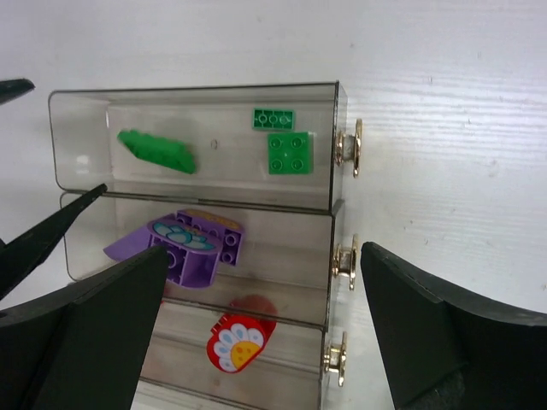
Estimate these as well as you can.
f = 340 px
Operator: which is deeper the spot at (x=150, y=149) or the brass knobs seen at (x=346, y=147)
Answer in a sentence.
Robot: I'd go with the spot at (x=150, y=149).
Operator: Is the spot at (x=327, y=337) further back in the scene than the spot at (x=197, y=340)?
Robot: No
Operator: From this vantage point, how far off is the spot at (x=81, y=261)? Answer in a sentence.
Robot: I'd estimate 36 centimeters.
